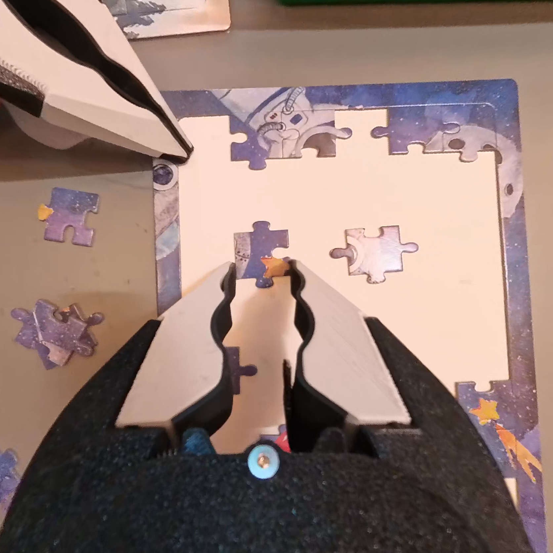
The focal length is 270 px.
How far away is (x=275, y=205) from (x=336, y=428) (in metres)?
0.128

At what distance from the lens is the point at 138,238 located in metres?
0.155

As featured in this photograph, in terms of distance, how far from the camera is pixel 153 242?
6.12 inches

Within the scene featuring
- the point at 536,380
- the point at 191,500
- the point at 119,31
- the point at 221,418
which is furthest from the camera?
the point at 536,380

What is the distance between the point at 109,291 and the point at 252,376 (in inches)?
3.81

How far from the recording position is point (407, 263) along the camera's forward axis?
0.160 metres

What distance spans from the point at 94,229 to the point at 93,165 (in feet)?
0.123

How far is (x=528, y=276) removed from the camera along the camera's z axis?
161 mm

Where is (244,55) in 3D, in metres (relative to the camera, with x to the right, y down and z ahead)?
(-0.020, -0.131, 0.166)

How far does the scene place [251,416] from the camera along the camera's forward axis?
148 millimetres

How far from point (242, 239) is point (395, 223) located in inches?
3.57

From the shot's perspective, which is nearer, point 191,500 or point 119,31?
point 191,500

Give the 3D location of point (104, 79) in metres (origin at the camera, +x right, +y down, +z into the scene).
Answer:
(-0.075, -0.085, 0.118)

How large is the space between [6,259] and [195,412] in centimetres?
16.8

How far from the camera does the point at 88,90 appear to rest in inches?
4.37

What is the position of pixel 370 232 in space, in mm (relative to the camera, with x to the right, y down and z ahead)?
(55, -25, 161)

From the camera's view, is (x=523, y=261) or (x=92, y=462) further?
(x=523, y=261)

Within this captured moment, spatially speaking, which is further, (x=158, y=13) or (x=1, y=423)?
(x=158, y=13)

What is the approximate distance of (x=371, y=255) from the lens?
0.158 m

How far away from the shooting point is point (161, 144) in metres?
0.141

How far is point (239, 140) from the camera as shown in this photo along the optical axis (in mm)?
163

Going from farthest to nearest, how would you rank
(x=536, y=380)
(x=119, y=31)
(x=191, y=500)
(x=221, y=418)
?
(x=536, y=380) > (x=119, y=31) > (x=221, y=418) > (x=191, y=500)

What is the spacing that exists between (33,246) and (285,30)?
0.643 ft
